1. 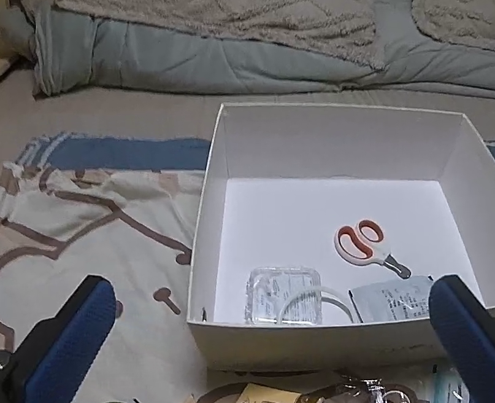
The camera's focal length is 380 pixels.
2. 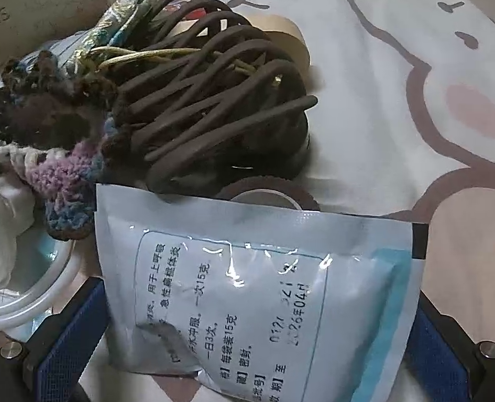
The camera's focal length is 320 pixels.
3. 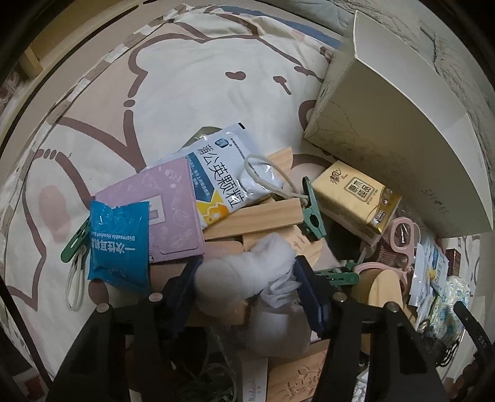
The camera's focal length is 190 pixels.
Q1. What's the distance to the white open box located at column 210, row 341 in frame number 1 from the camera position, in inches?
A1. 10.6

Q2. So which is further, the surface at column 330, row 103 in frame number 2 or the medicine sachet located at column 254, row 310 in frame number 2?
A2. surface at column 330, row 103 in frame number 2

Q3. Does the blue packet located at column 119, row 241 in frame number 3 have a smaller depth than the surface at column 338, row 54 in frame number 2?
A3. yes

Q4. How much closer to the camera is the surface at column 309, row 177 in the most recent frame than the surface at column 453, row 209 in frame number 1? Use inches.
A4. 10.8

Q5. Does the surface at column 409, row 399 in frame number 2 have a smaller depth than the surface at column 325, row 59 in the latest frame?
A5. yes

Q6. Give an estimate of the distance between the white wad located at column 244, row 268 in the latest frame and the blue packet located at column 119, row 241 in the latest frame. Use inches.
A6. 3.4

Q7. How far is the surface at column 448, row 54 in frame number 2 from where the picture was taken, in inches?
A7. 7.1

